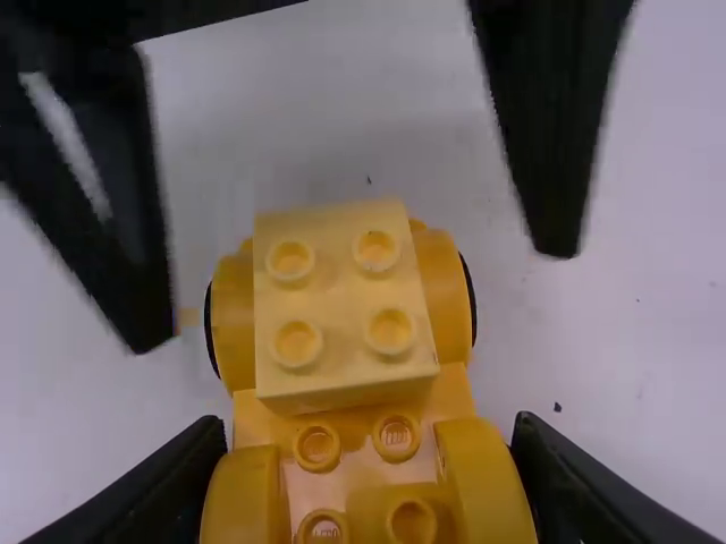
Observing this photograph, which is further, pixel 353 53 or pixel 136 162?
pixel 353 53

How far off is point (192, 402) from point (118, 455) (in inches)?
0.81

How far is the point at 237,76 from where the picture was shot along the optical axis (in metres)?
0.182

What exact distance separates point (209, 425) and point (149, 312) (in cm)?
2.6

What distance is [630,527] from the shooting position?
0.176 ft

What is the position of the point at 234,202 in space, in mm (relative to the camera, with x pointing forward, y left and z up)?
(149, 43, 25)

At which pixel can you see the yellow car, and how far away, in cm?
(343,341), 7.8 cm

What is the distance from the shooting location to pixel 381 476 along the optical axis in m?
0.082

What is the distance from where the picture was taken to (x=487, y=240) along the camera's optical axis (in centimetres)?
13.7

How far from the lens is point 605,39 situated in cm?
6.5

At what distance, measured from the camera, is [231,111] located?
0.563ft

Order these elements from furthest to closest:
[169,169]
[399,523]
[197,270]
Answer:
[169,169], [197,270], [399,523]

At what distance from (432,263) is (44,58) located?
0.086m

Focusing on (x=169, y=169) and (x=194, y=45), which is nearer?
(x=169, y=169)

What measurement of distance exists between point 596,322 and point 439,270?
5.8cm

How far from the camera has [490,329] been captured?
0.403 ft

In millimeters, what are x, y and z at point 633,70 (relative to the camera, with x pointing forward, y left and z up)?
(177, -108, 83)

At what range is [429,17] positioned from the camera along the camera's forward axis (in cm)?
20.0
